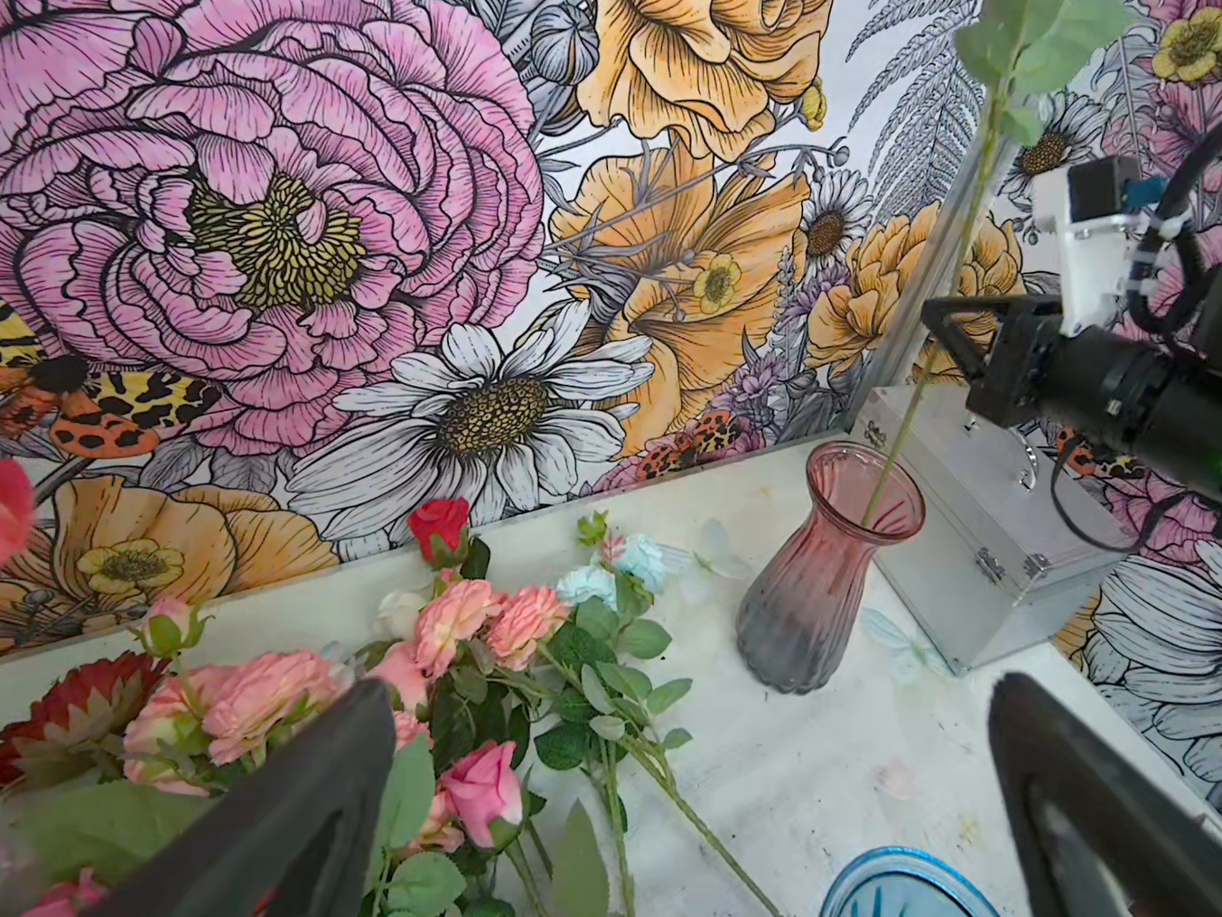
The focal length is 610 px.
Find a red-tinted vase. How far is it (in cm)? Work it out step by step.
Location: (805, 596)
Endpoints: (756, 675), (884, 459)
Size in pixels = √((884 - 756)² + (675 - 459)²) = 251 px
Physical size ≈ 22.3 cm
Distance = focal length · physical size / size in pixels = 610 · 22.3 / 251 = 54.2 cm
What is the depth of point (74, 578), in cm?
46.0
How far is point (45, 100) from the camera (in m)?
0.315
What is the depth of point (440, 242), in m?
0.465
